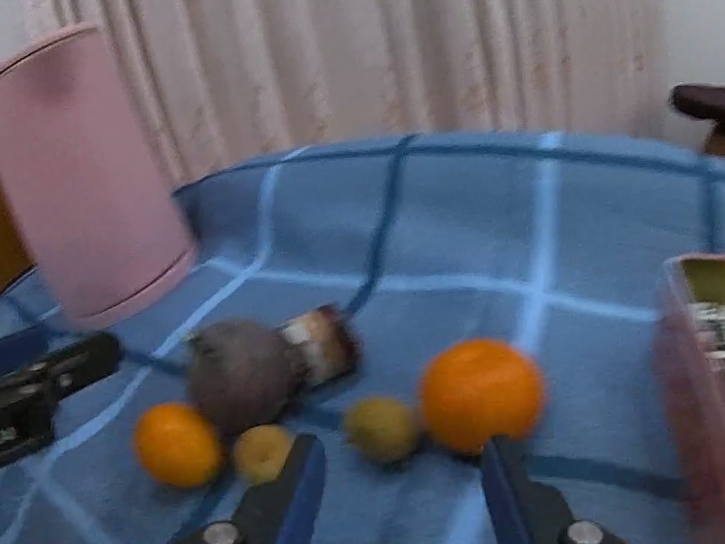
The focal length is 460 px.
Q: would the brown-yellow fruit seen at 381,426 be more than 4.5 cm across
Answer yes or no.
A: No.
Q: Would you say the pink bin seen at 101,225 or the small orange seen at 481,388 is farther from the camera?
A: The pink bin.
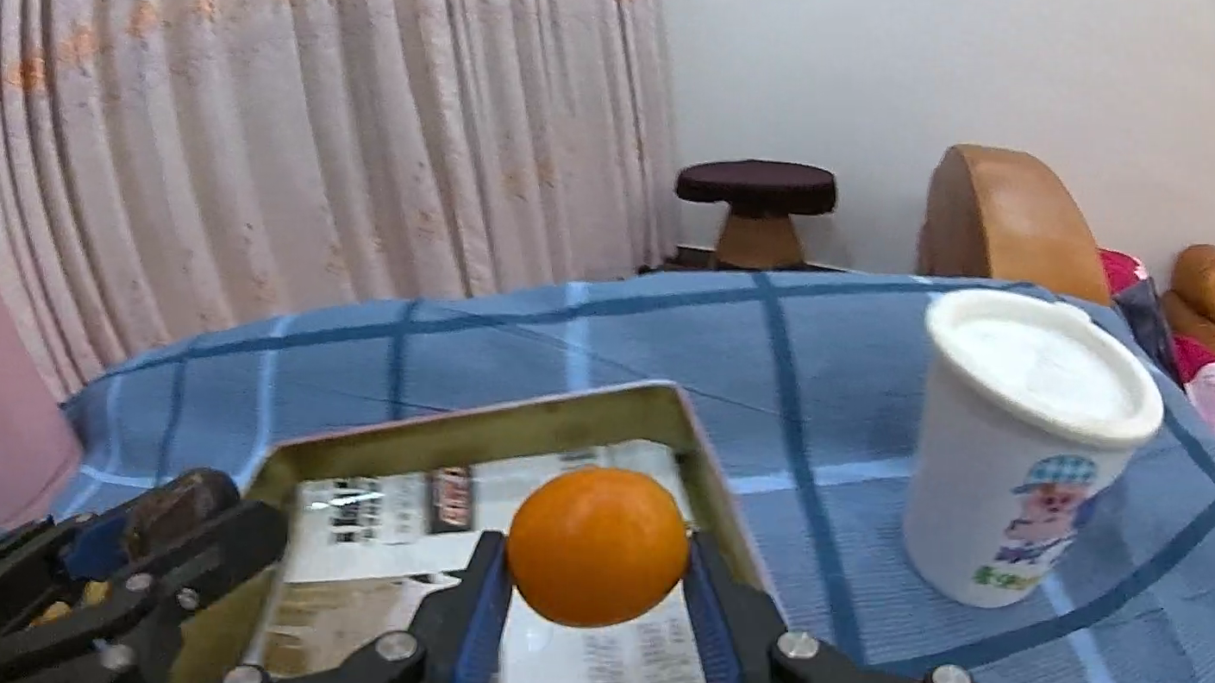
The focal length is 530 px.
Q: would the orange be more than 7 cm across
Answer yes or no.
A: No.
